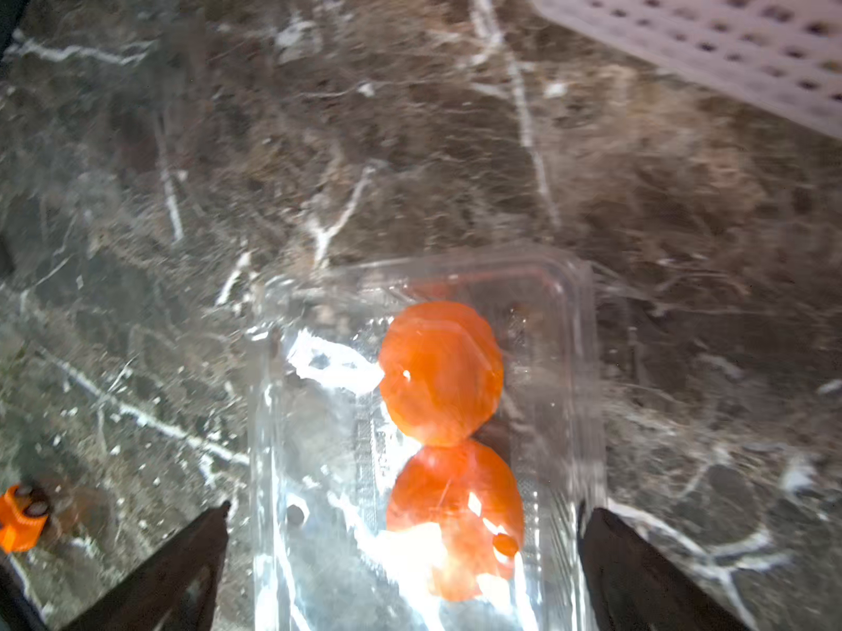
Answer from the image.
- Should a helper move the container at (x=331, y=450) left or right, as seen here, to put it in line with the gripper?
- Right
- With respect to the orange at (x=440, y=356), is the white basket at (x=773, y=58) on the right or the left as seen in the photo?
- Right
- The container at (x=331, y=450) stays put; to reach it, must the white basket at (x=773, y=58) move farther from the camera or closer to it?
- Farther
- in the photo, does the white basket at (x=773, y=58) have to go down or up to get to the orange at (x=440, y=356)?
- Down
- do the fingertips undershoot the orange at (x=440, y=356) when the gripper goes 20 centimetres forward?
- No
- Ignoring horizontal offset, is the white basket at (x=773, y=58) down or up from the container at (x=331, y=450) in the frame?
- Up
